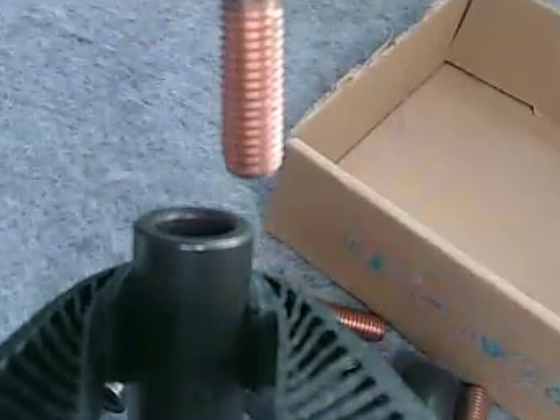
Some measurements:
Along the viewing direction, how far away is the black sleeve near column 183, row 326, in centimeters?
Around 11.0 cm.

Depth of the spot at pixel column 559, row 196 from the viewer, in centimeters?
That's 32.8 cm.

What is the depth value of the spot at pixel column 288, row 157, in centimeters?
The depth is 25.2 cm.

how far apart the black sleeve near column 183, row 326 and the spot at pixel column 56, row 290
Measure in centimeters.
About 16.4 cm.

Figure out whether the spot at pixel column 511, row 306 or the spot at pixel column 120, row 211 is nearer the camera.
The spot at pixel column 511, row 306 is in front.

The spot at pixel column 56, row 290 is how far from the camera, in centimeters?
Maybe 26.0 cm.

